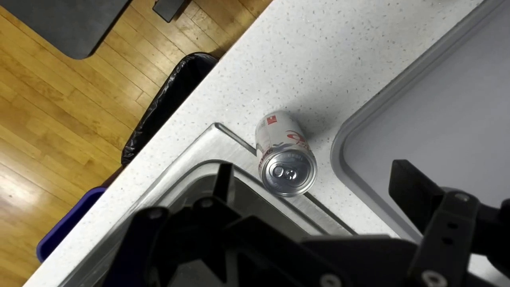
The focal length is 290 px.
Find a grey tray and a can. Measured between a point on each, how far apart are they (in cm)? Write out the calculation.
Grey tray: pixel (434, 120), depth ≈ 37.0 cm
Can: pixel (287, 164), depth ≈ 27.1 cm
Offset across the image ≈ 20.3 cm
Depth offset = 37.0 − 27.1 = 9.9 cm
Total distance = √(offset across the image² + depth offset²) = √(20.3² + 9.9²) = 22.6 cm
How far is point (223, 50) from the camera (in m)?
1.157
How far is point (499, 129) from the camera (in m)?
0.379
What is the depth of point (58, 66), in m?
1.155
